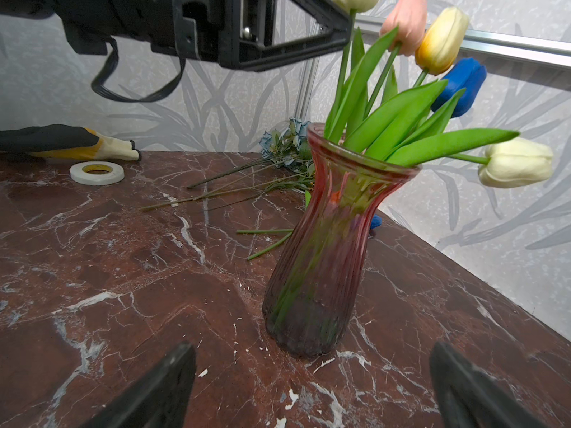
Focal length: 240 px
Q1. If the white bloom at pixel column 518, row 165 were slid left in the camera's view with the gripper held still, would the two get closer?
A1. yes

Q2. From which side should air be blown at the white bloom to move it away from the photo's middle, left or right?
A2. left

